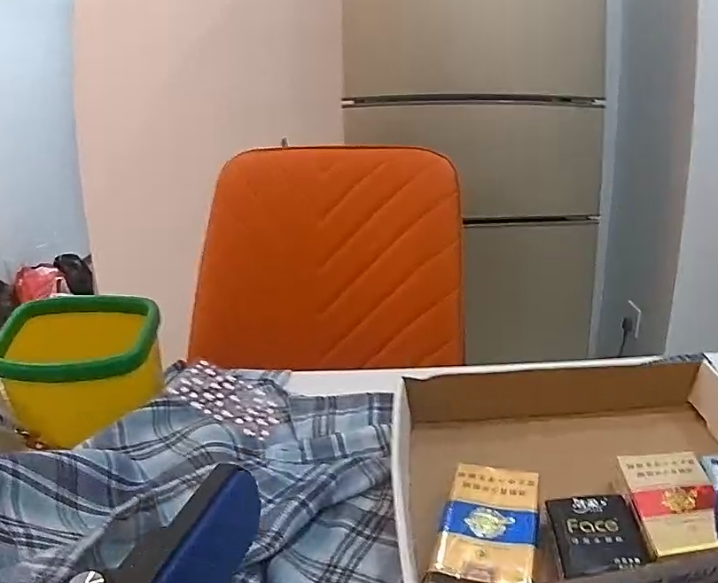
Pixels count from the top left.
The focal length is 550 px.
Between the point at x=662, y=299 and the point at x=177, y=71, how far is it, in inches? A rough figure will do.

59 inches.

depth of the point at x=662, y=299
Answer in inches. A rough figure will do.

48 inches.

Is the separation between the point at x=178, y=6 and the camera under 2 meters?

Yes.

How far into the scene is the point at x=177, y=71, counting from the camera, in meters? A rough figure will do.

1.46 meters.

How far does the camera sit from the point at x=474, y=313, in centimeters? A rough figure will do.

112 centimeters.

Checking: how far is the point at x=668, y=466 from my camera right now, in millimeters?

280 millimeters.

